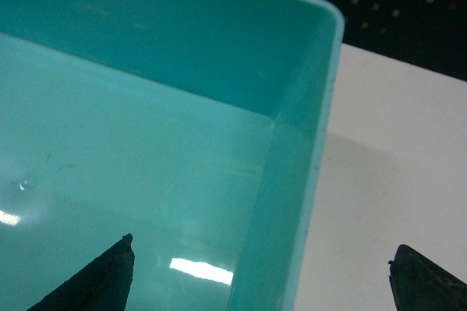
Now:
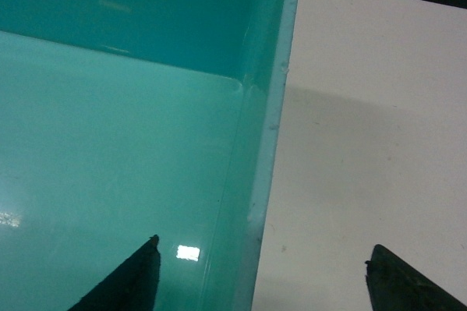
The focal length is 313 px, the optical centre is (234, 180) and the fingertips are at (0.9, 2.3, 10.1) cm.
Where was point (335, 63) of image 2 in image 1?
[347, 112]
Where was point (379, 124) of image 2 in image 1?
[378, 165]
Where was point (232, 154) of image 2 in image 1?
[264, 178]
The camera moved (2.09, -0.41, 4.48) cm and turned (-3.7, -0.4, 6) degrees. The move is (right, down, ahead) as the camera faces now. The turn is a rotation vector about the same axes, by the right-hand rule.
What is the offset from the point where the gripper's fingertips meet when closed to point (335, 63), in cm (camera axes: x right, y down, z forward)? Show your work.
Same point in image 1: (347, 112)
Lens distortion: small
With the camera's turn undone = (347, 112) rotated by (3.7, 0.4, -6) degrees = (343, 78)
Shift in y = 78 − 63 = 15 px
Pixels from centre = 78 − 180 = -102 px
Depth = (focal length × move down − pixels from centre × move ahead) / shift = (313 × (-0.41) − (-102) × 4.48) / 15 = (-128.33 − (-456.96)) / 15 = 328.63 / 15 = 21.9 cm
Right of the camera = (x − centre x) × depth / focal length = (335 − 234) × 21.9 / 313 = 7.1 cm
Down from the camera = (y − centre y) × depth / focal length = (63 − 180) × 21.9 / 313 = -8.2 cm
From the fingertips = (right, down, depth) − fingertips = (7.1, -8.2, 21.9) − (0.9, 2.3, 10.1) = (6.2, -10.5, 11.8) cm
Is that point where the fingertips would close? no
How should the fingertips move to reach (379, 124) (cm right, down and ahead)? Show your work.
Same point in image 1: (378, 165)
Lens distortion: small
With the camera's turn undone = (378, 165) rotated by (3.7, 0.4, -6) degrees = (378, 129)
Shift in y = 129 − 124 = 5 px, too small to triangulate
Depth ≈ 19.6 cm
Right of the camera = (x − centre x) × depth / focal length = (379 − 234) × 19.6 / 313 = 9.1 cm
Down from the camera = (y − centre y) × depth / focal length = (124 − 180) × 19.6 / 313 = -3.5 cm
From the fingertips = (right, down, depth) − fingertips = (9.1, -3.5, 19.6) − (0.9, 2.3, 10.1) = (8.2, -5.8, 9.5) cm
Is that point where the fingertips would close? no
